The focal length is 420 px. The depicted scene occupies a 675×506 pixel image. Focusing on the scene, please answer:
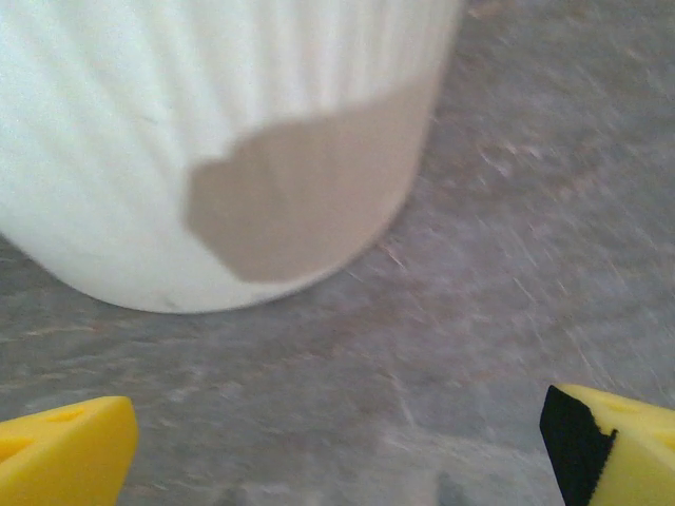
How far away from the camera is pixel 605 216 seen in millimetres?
202

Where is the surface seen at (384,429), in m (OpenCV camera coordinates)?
(0.019, 0.063, 0.148)

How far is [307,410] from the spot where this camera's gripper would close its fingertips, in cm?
6.4

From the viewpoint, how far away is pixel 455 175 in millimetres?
221

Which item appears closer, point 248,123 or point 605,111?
point 248,123

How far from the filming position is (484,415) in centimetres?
14.9

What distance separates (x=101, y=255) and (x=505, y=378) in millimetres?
149

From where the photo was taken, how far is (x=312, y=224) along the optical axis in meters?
0.14

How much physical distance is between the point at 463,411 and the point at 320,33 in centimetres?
13.2

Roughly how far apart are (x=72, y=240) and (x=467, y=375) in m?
0.14

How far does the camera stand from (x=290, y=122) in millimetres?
99

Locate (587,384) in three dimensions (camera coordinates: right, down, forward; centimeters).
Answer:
(9.6, 4.9, 15.5)

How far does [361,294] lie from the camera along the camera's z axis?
0.18 meters

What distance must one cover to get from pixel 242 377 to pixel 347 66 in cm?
11.8

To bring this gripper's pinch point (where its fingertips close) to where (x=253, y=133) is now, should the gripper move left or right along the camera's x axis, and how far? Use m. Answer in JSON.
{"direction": "left", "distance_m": 0.020}

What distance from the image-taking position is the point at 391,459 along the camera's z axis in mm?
142

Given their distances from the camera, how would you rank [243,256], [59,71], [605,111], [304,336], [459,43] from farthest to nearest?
[459,43] > [605,111] > [304,336] > [243,256] > [59,71]

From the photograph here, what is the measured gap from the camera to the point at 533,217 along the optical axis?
202 millimetres

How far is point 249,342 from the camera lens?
6.64 inches

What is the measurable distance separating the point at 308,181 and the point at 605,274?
0.14 m

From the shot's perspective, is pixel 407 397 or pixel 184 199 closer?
pixel 184 199

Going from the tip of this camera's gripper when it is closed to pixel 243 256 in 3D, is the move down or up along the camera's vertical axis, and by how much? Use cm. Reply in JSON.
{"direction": "up", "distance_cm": 3.4}

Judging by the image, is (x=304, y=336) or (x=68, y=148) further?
(x=304, y=336)

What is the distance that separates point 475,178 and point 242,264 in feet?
0.45

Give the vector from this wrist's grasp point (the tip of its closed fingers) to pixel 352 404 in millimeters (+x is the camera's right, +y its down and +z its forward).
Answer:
(6, 21, 59)

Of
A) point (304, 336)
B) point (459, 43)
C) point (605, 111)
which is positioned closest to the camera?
point (304, 336)

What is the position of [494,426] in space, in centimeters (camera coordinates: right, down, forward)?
(5.8, 6.2, 14.7)
